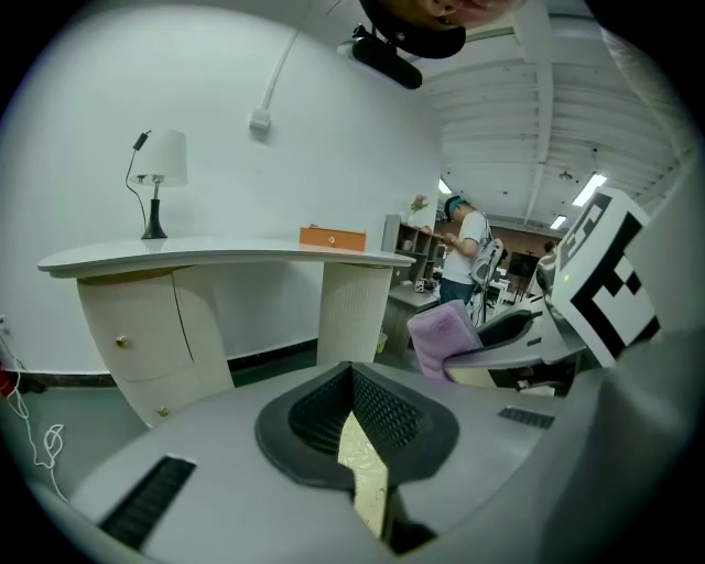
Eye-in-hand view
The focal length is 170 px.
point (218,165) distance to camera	53.5 cm
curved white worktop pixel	(219,259)
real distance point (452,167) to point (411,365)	347.3 cm
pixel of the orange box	(332,238)
